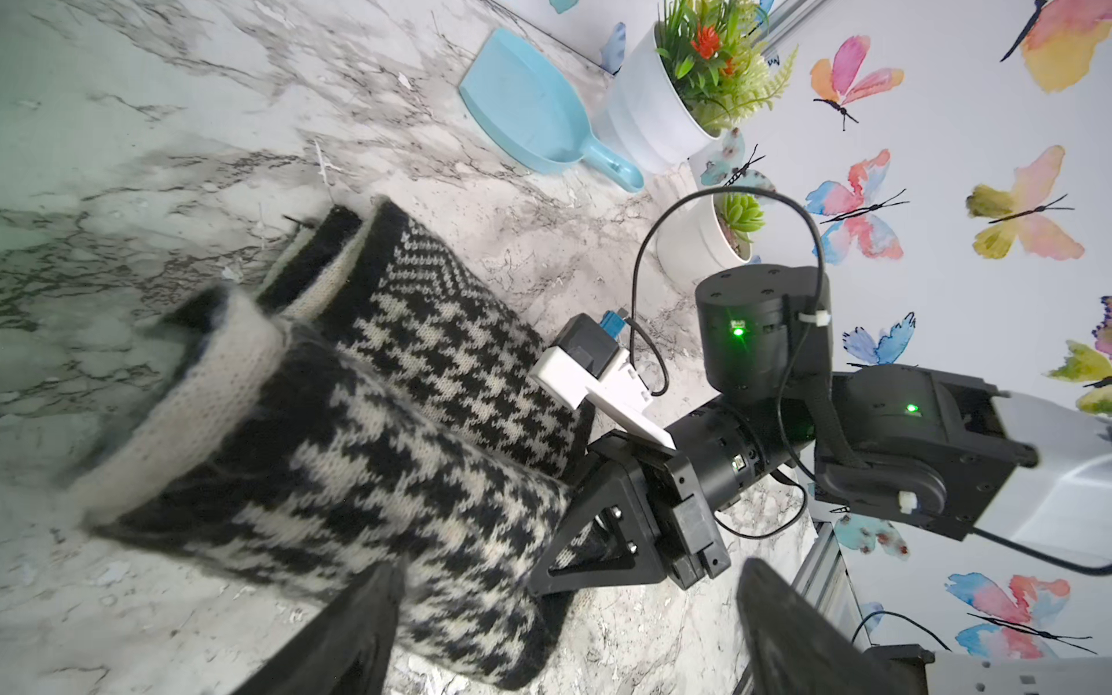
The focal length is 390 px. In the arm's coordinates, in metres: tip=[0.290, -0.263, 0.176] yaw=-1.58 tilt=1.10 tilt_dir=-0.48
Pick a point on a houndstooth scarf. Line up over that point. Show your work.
Houndstooth scarf: at (318, 454)
Going straight down, the gripper lands at: (416, 568)
Offset right in the image: about -0.045 m
Offset up in the image: about 0.033 m
Image right, in the arm's axes = (cos(yaw), sin(yaw)) = (cos(-1.58), sin(-1.58)) = (-0.009, -1.000)
Image up, in the arm's axes = (-sin(yaw), cos(yaw)) = (1.000, -0.009)
Move = offset right * image right + offset up * image up = -0.045 * (-0.009, -1.000) + 0.033 * (1.000, -0.009) = (0.033, 0.045) m
Goal = tip + move = (0.290, -0.263) + (0.033, 0.045) = (0.323, -0.218) m
Length of the move = sqrt(0.033^2 + 0.045^2) = 0.056 m
Lined up to begin with (within 0.02 m)? 0.056 >= 0.02, so no
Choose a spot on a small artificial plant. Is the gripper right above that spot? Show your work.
Small artificial plant: at (708, 32)
Going straight down, the gripper lands at: (416, 568)
Offset right in the image: about 0.169 m
Offset up in the image: about 0.415 m
Image right, in the arm's axes = (cos(yaw), sin(yaw)) = (cos(-1.58), sin(-1.58)) = (-0.009, -1.000)
Image up, in the arm's axes = (-sin(yaw), cos(yaw)) = (1.000, -0.009)
Move = offset right * image right + offset up * image up = 0.169 * (-0.009, -1.000) + 0.415 * (1.000, -0.009) = (0.413, -0.173) m
Goal = tip + move = (0.290, -0.263) + (0.413, -0.173) = (0.703, -0.436) m
Length of the move = sqrt(0.413^2 + (-0.173)^2) = 0.448 m
Lined up (within 0.02 m)? 0.448 >= 0.02, so no
